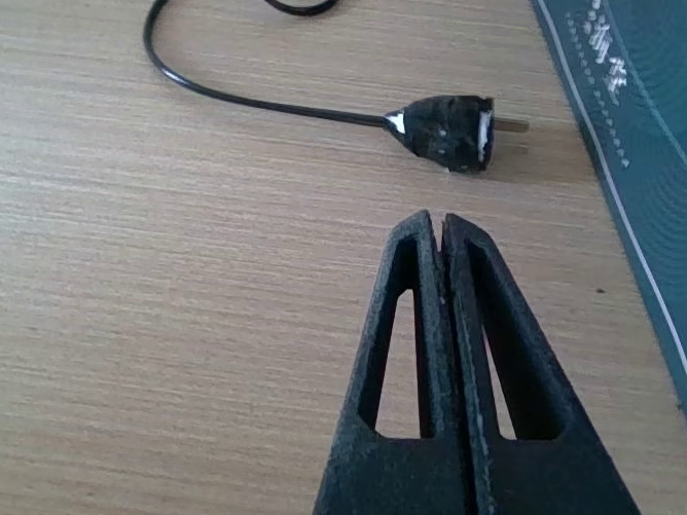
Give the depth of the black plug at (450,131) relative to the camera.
Approx. 306 millimetres

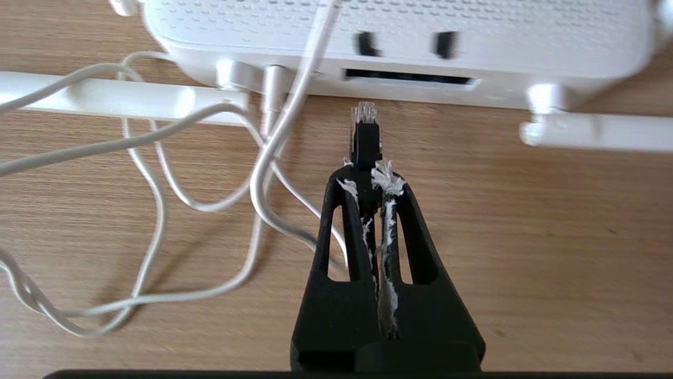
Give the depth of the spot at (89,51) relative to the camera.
Approx. 175 millimetres

